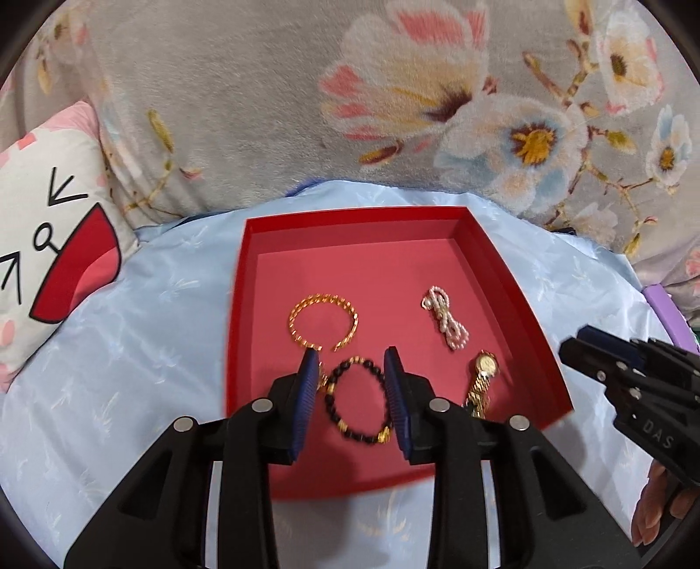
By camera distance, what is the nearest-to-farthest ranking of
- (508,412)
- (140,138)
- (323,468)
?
(323,468) < (508,412) < (140,138)

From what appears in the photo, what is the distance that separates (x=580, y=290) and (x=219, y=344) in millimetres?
427

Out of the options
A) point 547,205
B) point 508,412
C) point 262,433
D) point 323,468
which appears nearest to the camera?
point 262,433

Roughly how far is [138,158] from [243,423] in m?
0.426

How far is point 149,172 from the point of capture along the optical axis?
29.7cm

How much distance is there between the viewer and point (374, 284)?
0.870ft

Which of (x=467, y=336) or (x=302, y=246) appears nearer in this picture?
(x=467, y=336)

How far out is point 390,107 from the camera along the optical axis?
0.795 feet

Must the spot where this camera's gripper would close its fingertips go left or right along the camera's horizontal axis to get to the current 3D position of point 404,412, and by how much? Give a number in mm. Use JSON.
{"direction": "right", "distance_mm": 17}

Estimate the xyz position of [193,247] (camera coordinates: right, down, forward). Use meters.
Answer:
(-0.201, -0.047, 0.300)

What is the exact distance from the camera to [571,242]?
0.313 m

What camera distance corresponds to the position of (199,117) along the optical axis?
0.796ft

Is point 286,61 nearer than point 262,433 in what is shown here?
No

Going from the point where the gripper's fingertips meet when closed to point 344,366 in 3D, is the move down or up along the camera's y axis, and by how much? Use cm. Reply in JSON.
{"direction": "down", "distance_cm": 3.0}

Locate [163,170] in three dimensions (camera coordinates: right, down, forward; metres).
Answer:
(-0.272, -0.166, 0.297)

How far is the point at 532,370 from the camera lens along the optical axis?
0.187 metres

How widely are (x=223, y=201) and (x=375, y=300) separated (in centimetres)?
26.3

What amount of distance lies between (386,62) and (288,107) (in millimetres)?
119

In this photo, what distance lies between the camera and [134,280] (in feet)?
0.812

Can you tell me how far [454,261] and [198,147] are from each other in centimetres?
35.0

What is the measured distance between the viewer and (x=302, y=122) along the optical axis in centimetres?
26.5

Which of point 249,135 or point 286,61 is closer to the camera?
point 286,61

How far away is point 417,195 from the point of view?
0.324m

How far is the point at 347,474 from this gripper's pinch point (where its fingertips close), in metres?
0.102

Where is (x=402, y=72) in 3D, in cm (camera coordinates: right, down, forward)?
(5.3, -21.4, 20.6)

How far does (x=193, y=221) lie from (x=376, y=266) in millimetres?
268

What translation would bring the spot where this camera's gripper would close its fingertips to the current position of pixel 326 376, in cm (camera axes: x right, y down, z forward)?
(-1.9, 3.8, 7.3)
